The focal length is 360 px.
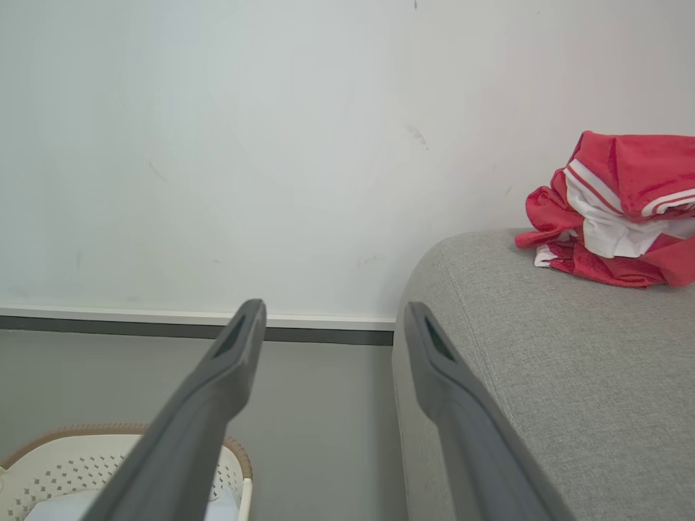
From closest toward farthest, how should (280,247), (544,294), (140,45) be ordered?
(544,294) < (140,45) < (280,247)

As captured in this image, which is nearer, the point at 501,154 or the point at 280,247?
the point at 501,154

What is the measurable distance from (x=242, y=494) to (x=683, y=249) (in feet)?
1.531

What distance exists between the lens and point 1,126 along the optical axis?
55.4 centimetres

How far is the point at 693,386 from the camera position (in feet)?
0.732

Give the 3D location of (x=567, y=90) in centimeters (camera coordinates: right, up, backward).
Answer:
(31.6, 24.4, -51.6)

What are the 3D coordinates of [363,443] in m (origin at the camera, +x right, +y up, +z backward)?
(0.027, -0.303, -0.560)

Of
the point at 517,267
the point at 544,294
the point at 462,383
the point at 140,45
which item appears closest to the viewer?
the point at 462,383

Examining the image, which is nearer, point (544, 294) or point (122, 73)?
point (544, 294)

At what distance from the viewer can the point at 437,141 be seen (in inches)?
21.95

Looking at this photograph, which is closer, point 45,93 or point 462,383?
point 462,383

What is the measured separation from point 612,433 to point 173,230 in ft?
2.197

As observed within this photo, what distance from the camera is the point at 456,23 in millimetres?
482

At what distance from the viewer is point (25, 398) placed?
604 millimetres

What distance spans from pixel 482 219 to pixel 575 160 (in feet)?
0.895

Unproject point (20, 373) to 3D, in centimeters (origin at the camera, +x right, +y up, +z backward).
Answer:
(-66.0, -22.6, -65.3)

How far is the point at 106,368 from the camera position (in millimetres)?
677

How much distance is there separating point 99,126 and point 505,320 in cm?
64.5

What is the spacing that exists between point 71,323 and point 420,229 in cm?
78.1

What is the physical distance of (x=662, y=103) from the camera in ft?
1.699

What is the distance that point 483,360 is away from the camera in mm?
294

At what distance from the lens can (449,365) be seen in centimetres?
8.0

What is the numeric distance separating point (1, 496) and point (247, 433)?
12.45 inches
